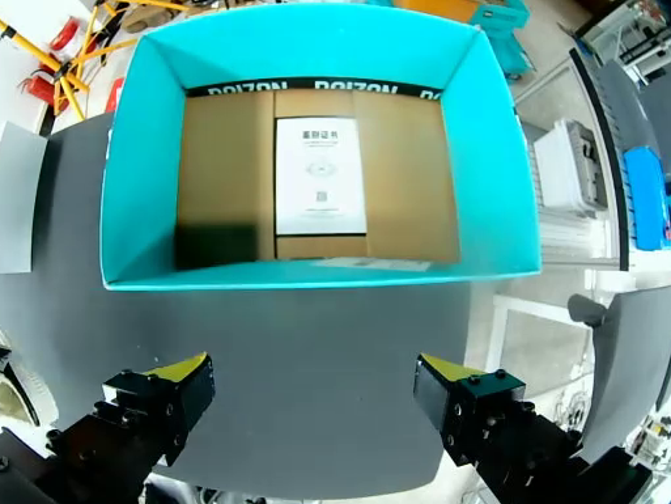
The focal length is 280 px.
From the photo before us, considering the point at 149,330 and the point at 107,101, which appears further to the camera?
the point at 107,101

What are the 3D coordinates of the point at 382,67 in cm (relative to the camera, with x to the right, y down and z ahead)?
(6.6, -24.4, 30.4)

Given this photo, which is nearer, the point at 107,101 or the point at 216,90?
the point at 216,90

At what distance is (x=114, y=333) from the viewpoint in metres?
0.319

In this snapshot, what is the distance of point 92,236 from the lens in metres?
0.320

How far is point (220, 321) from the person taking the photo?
335mm

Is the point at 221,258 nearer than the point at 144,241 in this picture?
No

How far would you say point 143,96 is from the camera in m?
0.218

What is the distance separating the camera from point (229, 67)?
28.5cm

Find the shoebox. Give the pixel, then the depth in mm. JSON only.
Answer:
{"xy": [140, 151], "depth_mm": 231}

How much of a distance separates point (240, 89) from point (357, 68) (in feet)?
0.550

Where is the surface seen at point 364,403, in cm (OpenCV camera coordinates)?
(4.4, 21.3, 34.7)

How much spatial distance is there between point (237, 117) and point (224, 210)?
0.450 ft

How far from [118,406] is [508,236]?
0.336m

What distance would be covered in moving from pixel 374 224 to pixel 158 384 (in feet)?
1.031

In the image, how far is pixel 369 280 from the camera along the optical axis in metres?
0.195

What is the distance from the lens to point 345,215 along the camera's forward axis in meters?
0.351

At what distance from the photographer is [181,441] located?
6.7cm
